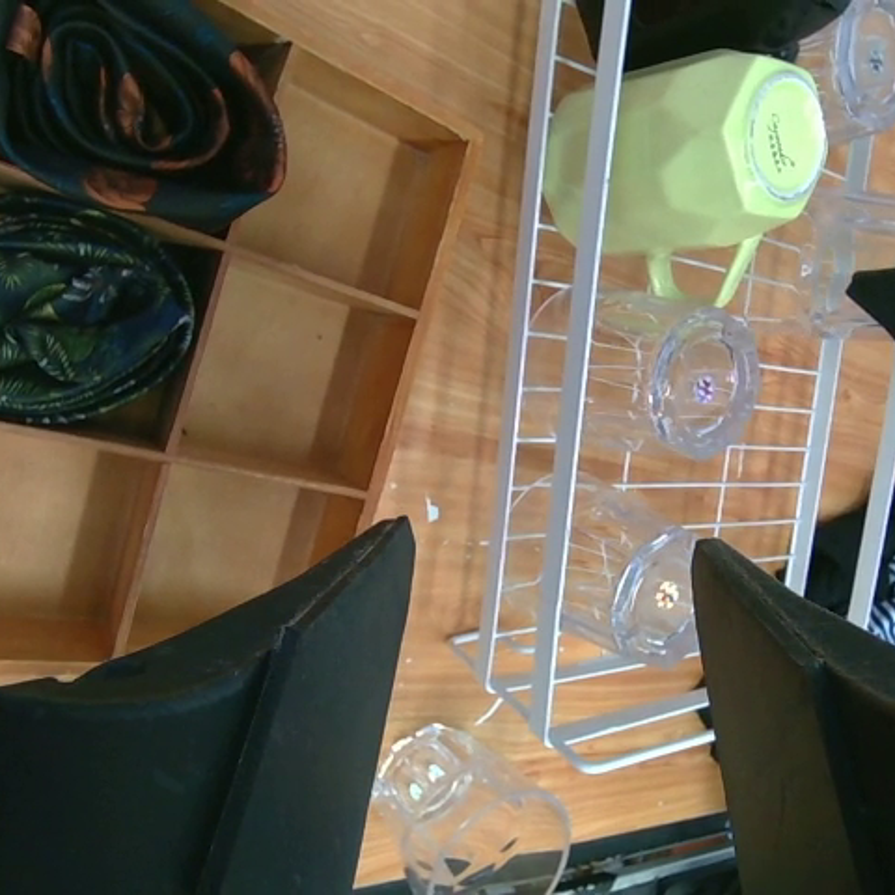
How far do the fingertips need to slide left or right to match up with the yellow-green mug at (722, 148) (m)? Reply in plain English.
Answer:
The TCP must translate sideways to align with the yellow-green mug at (722, 148), by 0.060 m to the right.
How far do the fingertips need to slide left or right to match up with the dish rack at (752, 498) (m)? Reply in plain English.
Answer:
The TCP must translate sideways to align with the dish rack at (752, 498), by 0.148 m to the right.
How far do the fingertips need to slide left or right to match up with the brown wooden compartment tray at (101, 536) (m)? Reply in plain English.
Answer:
The TCP must translate sideways to align with the brown wooden compartment tray at (101, 536), by 0.192 m to the left.
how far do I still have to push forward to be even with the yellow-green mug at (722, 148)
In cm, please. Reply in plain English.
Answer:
Projected onto the approach axis, the distance from the fingertips to the yellow-green mug at (722, 148) comes to 18.1 cm.
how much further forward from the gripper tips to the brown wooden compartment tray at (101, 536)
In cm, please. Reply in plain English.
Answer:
The approach-axis offset between the TCP and the brown wooden compartment tray at (101, 536) is 8.3 cm.
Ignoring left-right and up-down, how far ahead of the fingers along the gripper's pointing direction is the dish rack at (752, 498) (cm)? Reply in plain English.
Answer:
The dish rack at (752, 498) lies ahead of the gripper tips, along the gripper axis, by 25.6 cm.
